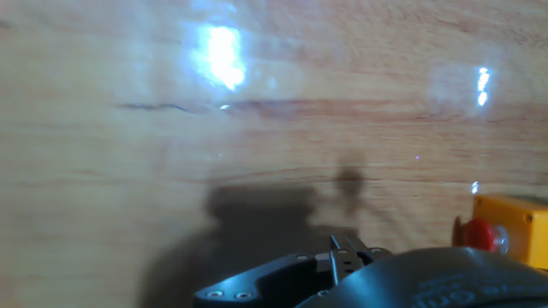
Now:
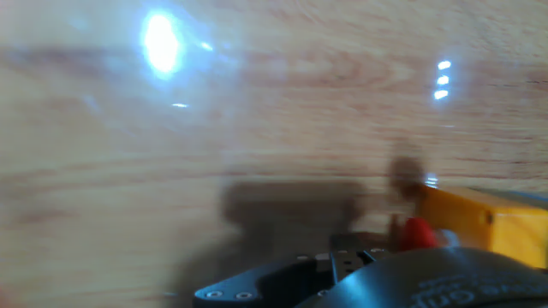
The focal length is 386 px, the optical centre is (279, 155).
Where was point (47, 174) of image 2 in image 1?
[245, 178]
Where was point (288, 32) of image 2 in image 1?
[398, 86]
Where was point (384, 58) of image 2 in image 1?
[460, 102]
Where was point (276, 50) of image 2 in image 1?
[389, 98]
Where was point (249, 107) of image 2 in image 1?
[370, 135]
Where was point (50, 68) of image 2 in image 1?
[252, 112]
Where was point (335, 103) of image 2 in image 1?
[426, 133]
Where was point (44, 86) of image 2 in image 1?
[247, 123]
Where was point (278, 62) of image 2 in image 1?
[390, 106]
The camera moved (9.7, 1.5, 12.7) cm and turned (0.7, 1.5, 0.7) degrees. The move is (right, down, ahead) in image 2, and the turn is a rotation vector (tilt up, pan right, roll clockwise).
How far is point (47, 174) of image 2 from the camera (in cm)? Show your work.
Same point in image 1: (245, 178)
Lens distortion: small
Without the rotation = (245, 178) rotated by (-0.7, -1.5, -0.7) degrees = (235, 183)
Parallax in x = 235 - 47 = 188 px
Pixels from centre = 235 - 279 = -44 px
Depth = (focal length · move right - pixels from centre · move ahead) / parallax = (386 · 9.7 - (-44) · 12.7) / 188 = (3744.2 - (-558.8)) / 188 = 4303 / 188 = 22.9 cm
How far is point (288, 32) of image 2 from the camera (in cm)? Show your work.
Same point in image 1: (398, 86)
Lens distortion: small
Without the rotation = (398, 86) rotated by (-0.7, -1.5, -0.7) degrees = (386, 90)
Parallax in x = 386 - 288 = 98 px
Pixels from centre = 386 - 279 = 107 px
Depth = (focal length · move right - pixels from centre · move ahead) / parallax = (386 · 9.7 - 107 · 12.7) / 98 = (3744.2 - 1358.9) / 98 = 2385.3 / 98 = 24.3 cm
